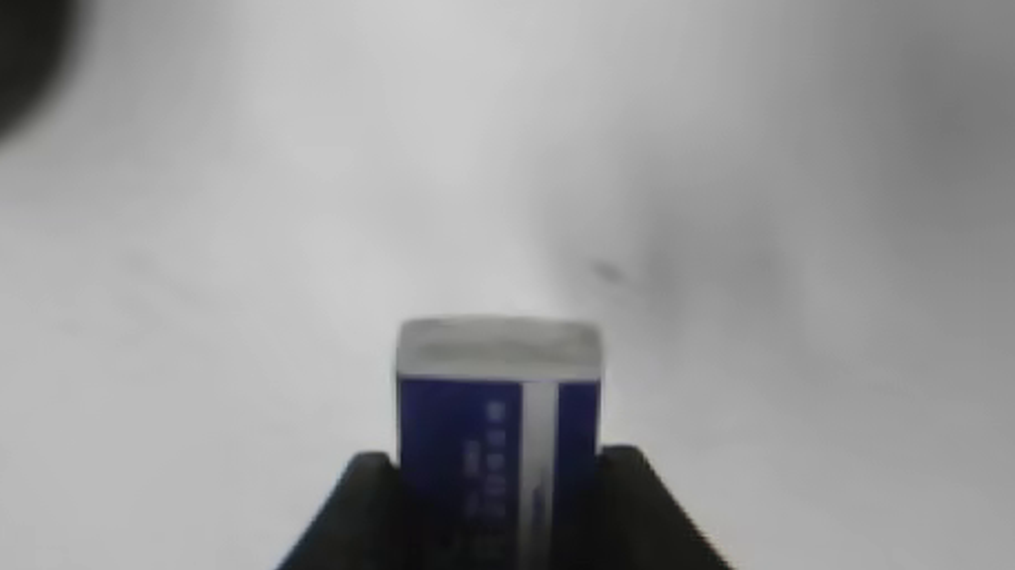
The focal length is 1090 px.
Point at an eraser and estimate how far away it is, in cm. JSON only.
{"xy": [499, 551], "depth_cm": 10.7}
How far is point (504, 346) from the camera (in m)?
0.104
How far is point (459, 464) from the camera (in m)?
0.103
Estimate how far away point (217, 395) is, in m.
0.184
